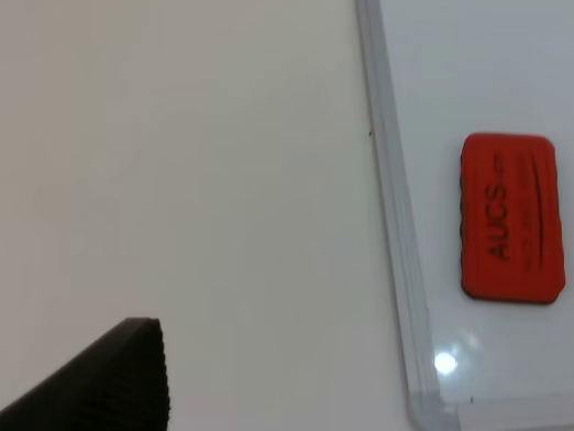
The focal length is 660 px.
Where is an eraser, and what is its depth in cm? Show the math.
Location: (511, 227)
Endpoints: (512, 134), (512, 300)
Span in pixels = 300 - 134 = 166 px
True span ≈ 8.4 cm
Depth = focal length · true span / span in pixels = 660 · 8.4 / 166 = 33.4 cm
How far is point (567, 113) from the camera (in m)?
0.366
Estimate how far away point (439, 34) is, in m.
0.390
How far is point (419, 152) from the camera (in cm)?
35.9
